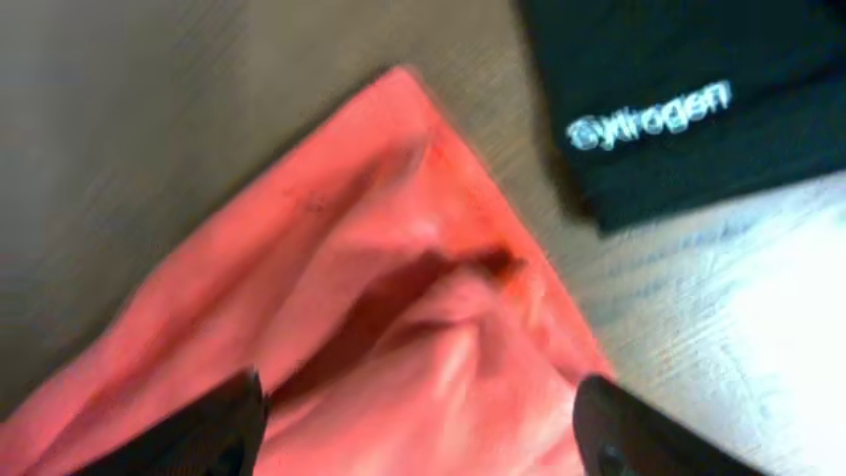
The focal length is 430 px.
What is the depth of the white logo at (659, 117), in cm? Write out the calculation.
True span ≈ 5.2 cm
Edges: (572, 140), (730, 99)
Span in pixels = √((730 - 572)² + (140 - 99)²) = 163 px
Distance from the camera = focal length × true span / span in pixels = 430 × 5.2 / 163 = 13.7 cm
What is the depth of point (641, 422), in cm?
6.9
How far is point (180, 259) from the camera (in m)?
0.173
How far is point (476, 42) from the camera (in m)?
0.157
